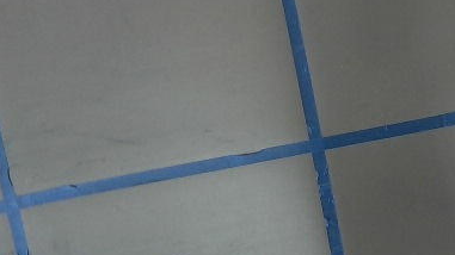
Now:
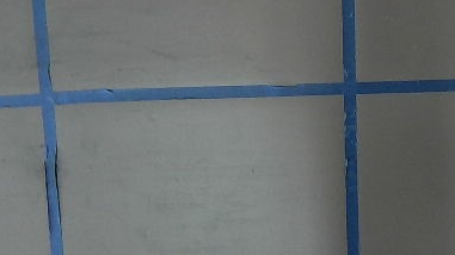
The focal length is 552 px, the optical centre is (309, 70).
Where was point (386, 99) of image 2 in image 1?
[355, 150]
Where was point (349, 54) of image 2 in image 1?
[309, 110]
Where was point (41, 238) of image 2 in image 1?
out of view
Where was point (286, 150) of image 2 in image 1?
[261, 219]
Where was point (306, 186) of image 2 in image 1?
[288, 253]
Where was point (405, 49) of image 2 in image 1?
[366, 95]
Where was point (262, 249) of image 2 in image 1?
out of view
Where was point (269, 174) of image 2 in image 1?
[248, 247]
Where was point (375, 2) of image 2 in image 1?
[327, 53]
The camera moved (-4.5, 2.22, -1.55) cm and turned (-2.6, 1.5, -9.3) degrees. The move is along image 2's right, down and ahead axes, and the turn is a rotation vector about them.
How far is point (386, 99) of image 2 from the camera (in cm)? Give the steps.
In image 1: (355, 150)
Lens distortion: small
Corrected for the turn = (355, 150) rotated by (2.6, -1.5, 9.3) degrees = (329, 130)
Disparity in x = 329 - 386 = -57 px
Pixels from centre = 329 - 309 = 20 px
Depth = (focal length * move right - pixels from centre * move ahead) / disparity = (552 * (-4.5) - 20 * (-1.55)) / (-57) = (-2484 - (-31)) / (-57) = -2453 / (-57) = 43.0 cm
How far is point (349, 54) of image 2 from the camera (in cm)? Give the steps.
In image 1: (309, 110)
Lens distortion: small
Corrected for the turn = (309, 110) rotated by (2.6, -1.5, 9.3) degrees = (290, 83)
Disparity in x = 290 - 349 = -59 px
Pixels from centre = 290 - 309 = -19 px
Depth = (focal length * move right - pixels from centre * move ahead) / disparity = (552 * (-4.5) - (-19) * (-1.55)) / (-59) = (-2484 - 29.45) / (-59) = -2513.45 / (-59) = 42.6 cm
